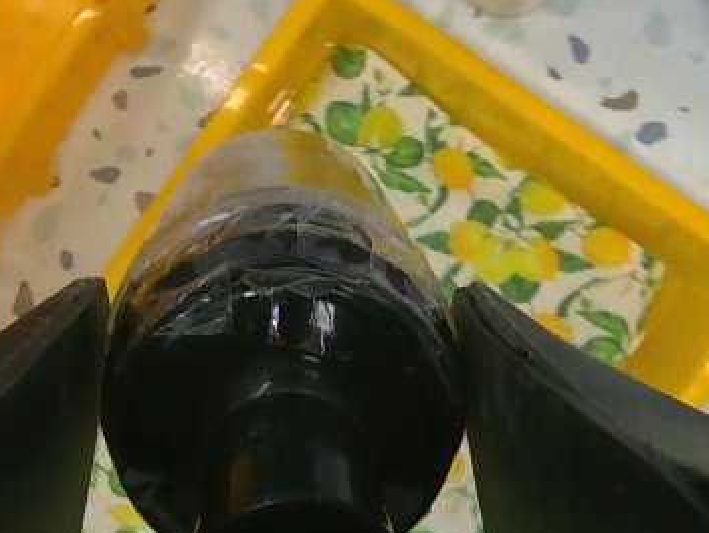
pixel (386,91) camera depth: 39.3 cm.
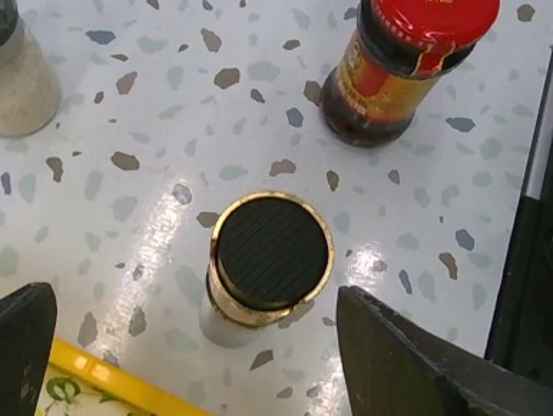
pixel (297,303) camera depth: 19.3 cm.
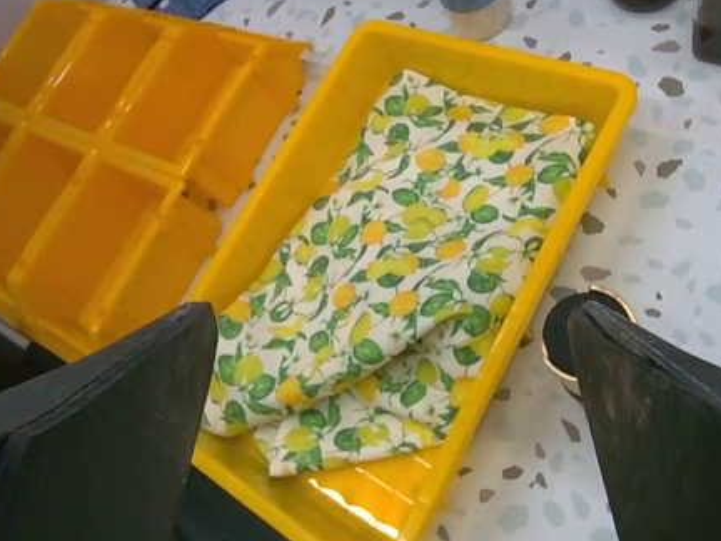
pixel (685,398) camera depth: 8.5 cm.
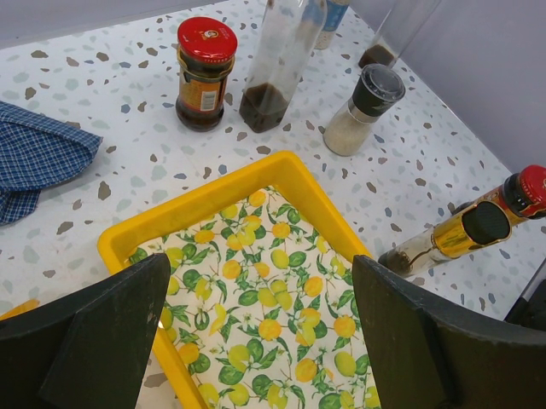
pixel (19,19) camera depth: 45.4 cm.
